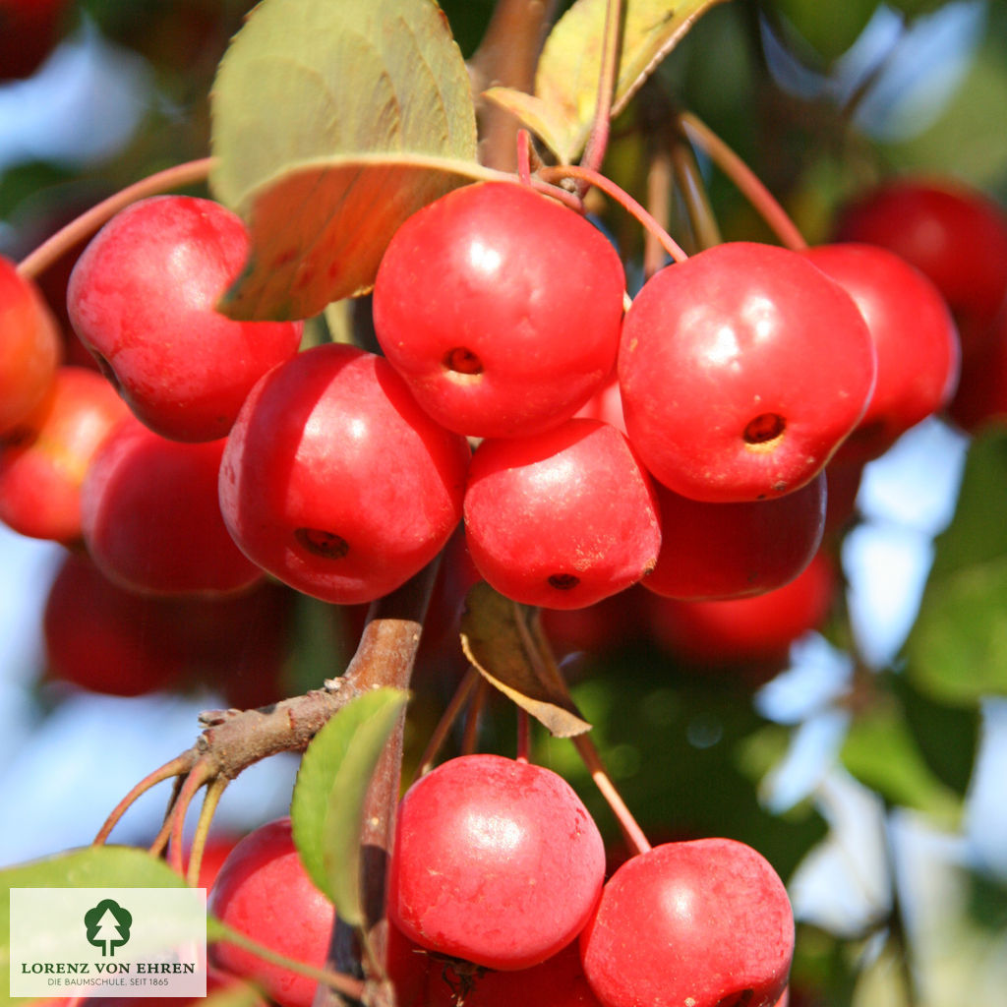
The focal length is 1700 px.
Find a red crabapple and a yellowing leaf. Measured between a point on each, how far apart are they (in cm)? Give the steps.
Red crabapple: pixel (741, 373), depth ≈ 15.9 cm
Yellowing leaf: pixel (331, 228), depth ≈ 15.9 cm
Difference across the image ≈ 4.1 cm
Depth difference = 15.9 - 15.9 = 0.0 cm
Total distance = sqrt(difference across the image^2 + depth difference^2) = sqrt(4.1^2 + 0.0^2) = 4.1 cm
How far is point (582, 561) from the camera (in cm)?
16.6
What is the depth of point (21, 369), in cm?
20.4
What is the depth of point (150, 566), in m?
0.20
